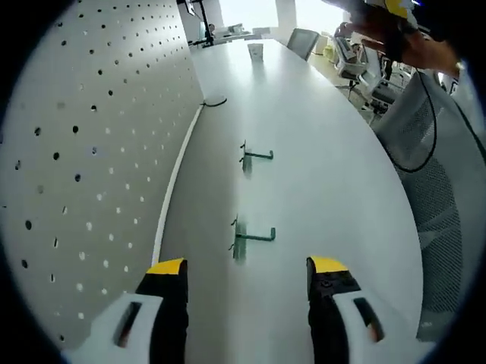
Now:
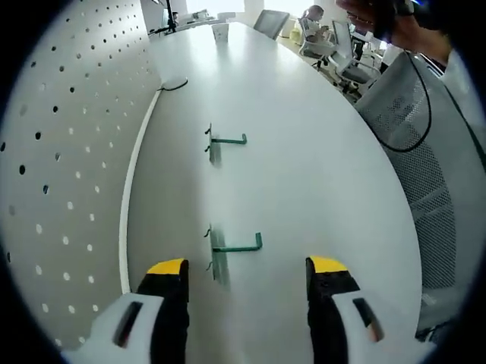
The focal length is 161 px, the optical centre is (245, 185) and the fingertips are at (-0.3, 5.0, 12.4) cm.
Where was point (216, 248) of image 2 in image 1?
[239, 234]
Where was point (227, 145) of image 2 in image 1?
[257, 159]
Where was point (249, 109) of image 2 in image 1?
[279, 129]
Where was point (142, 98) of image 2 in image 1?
[183, 110]
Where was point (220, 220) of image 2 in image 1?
[245, 213]
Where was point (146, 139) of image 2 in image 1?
[188, 151]
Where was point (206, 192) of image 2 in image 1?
[236, 192]
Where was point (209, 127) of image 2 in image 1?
[243, 143]
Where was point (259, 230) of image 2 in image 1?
[274, 226]
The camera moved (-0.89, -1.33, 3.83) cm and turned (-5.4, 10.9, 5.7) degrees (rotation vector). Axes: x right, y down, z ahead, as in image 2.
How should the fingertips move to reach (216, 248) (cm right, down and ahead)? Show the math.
In image 1: (239, 234)
Lens distortion: too large to triangulate
Depth ≈ 12.3 cm
Right of the camera ≈ -2.4 cm
Down from the camera ≈ 5.2 cm
Offset = (right, down, depth) − fingertips = (-2.4, 5.2, 12.3) − (-0.3, 5.0, 12.4) = (-2.1, 0.2, -0.1) cm
If I closed now, would that point be between the fingertips? maybe
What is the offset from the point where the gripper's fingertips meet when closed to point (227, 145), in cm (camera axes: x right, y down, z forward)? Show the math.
In image 1: (257, 159)
Lens distortion: small
Corrected for the turn = (257, 159) rotated by (5.4, -10.9, -5.7) degrees = (223, 143)
Disparity in x = 223 − 227 = -4 px, too small to triangulate
Depth ≈ 17.3 cm
Right of the camera = (x − centre x) × depth ÷ focal length = (227 − 245) × 17.3 ÷ 161 = -1.9 cm
Down from the camera = (y − centre y) × depth ÷ focal length = (145 − 185) × 17.3 ÷ 161 = -4.3 cm
Offset = (right, down, depth) − fingertips = (-1.9, -4.3, 17.3) − (-0.3, 5.0, 12.4) = (-1.6, -9.3, 4.9) cm
If I closed now, would that point be between the fingertips? no
